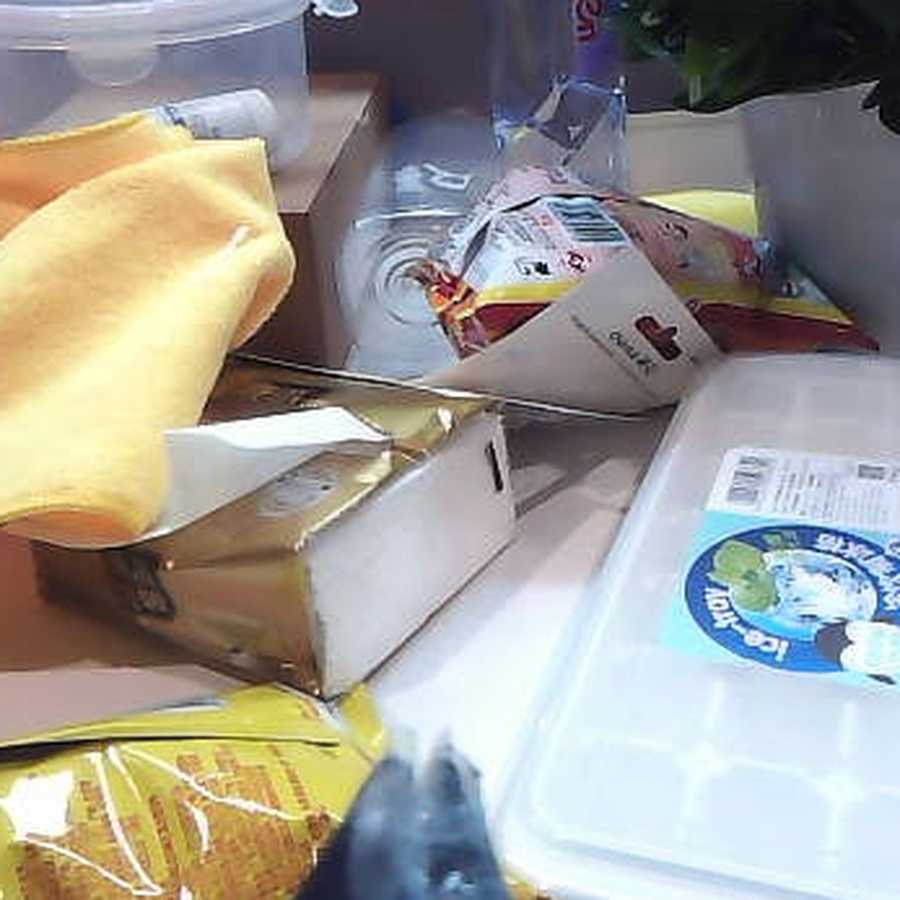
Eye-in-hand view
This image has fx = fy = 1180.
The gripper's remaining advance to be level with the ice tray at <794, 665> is 14.9 cm.
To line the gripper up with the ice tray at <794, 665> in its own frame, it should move 7.5 cm to the right and 15.0 cm down.
